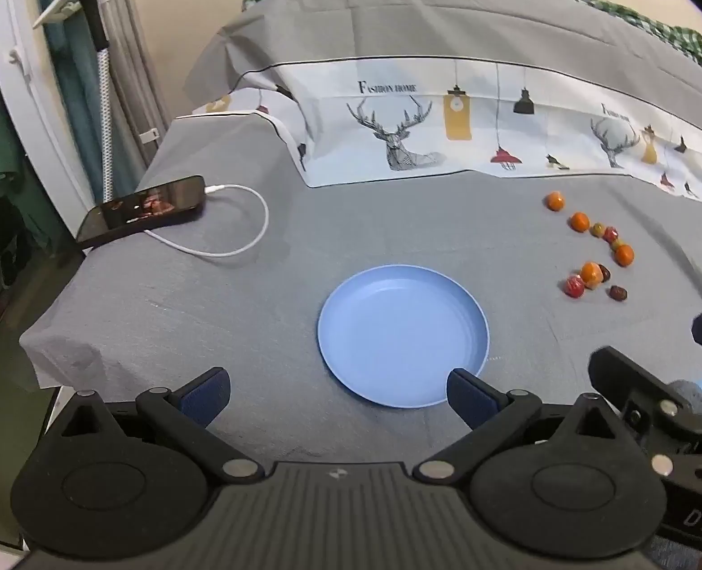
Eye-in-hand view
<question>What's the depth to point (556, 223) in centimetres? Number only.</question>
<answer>52</answer>
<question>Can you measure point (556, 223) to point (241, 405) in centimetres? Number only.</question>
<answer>58</answer>
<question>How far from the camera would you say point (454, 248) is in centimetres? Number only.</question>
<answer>49</answer>
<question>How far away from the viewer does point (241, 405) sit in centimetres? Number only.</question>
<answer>26</answer>
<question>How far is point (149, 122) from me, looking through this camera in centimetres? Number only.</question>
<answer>66</answer>
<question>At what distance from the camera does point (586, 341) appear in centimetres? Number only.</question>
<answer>36</answer>
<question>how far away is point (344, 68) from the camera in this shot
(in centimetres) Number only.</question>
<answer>60</answer>
